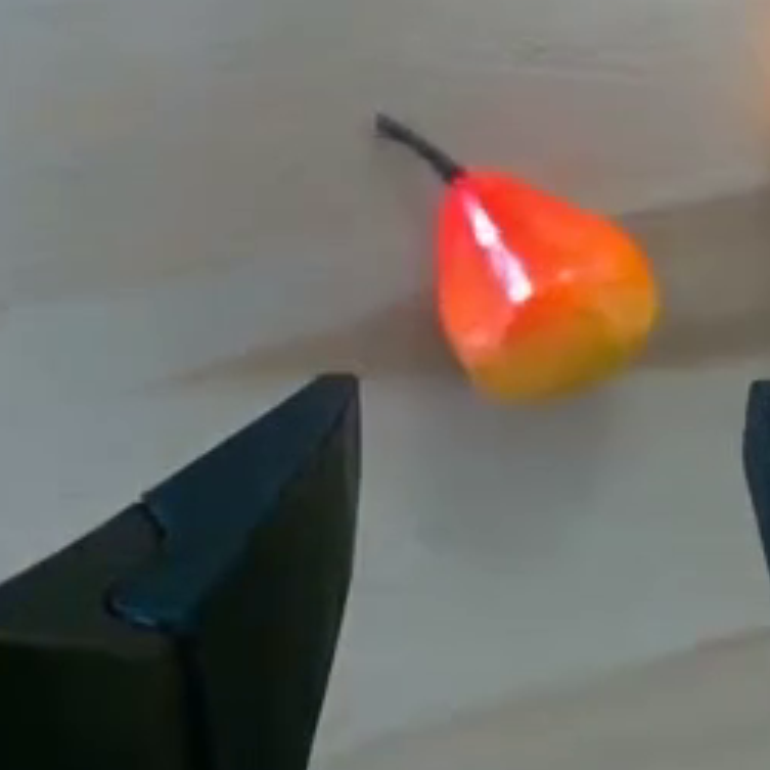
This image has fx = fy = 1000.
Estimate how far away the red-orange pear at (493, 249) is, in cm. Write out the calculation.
True span ≈ 2.5 cm
Endpoints: (434, 268), (601, 215)
Span in pixels = √((601 - 434)² + (268 - 215)²) = 175 px
Depth = focal length × true span / span in pixels = 1000 × 2.5 / 175 = 14.3 cm
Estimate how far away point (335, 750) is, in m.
0.174
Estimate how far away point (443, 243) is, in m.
0.145
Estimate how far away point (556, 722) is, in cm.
17.9
